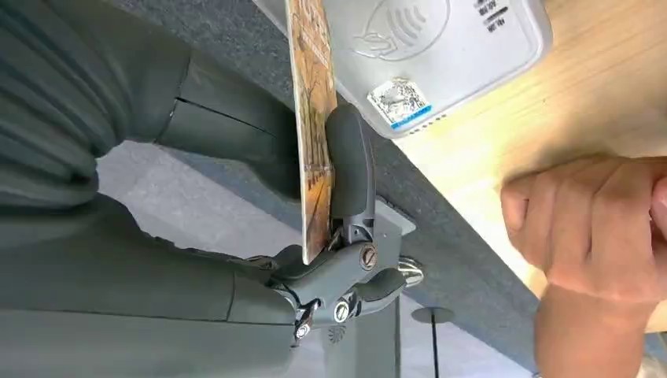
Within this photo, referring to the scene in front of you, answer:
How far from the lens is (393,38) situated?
5.46 inches

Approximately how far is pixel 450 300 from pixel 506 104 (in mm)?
2241

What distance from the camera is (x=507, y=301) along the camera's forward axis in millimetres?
2131

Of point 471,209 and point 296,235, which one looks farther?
point 296,235

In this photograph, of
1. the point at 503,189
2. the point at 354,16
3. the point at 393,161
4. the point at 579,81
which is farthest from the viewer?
the point at 393,161

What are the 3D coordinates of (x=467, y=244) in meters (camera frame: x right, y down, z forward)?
(0.655, 0.262, 1.668)

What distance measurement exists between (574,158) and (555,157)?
1.2cm

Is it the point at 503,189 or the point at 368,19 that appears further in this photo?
the point at 503,189

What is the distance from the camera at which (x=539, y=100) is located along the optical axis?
18.8 cm

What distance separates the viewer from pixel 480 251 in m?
1.707

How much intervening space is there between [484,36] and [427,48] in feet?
0.073

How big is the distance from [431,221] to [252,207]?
823 millimetres

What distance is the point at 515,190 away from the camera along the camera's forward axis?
223 millimetres

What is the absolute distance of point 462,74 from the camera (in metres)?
0.148

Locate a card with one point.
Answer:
(312,119)

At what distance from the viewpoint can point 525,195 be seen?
0.217 metres

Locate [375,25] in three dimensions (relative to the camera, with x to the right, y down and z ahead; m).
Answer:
(0.017, -0.066, 0.135)

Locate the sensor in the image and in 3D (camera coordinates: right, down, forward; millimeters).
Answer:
(440, 48), at (44, -59, 140)

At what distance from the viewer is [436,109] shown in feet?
0.533
